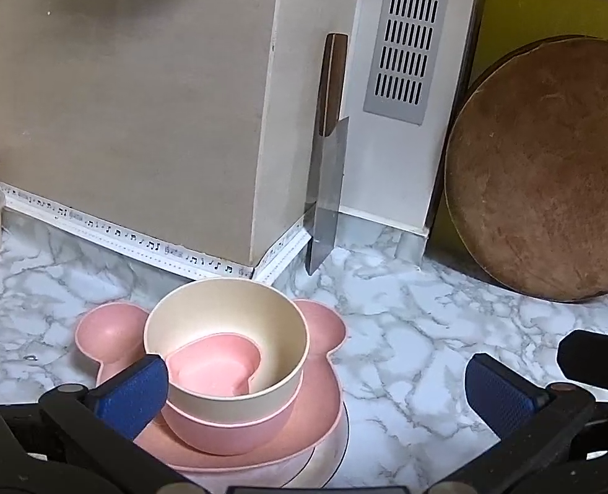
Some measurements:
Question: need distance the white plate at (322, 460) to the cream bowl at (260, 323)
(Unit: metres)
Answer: 0.116 metres.

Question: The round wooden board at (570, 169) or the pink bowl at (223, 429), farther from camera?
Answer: The round wooden board.

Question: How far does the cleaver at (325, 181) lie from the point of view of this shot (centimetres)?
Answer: 56.4 centimetres.

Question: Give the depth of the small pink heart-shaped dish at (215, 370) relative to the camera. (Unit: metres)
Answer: 0.326 metres.

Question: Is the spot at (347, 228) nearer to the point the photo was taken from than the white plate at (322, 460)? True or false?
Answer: False.

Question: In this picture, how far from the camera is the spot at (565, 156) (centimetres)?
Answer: 51.0 centimetres.

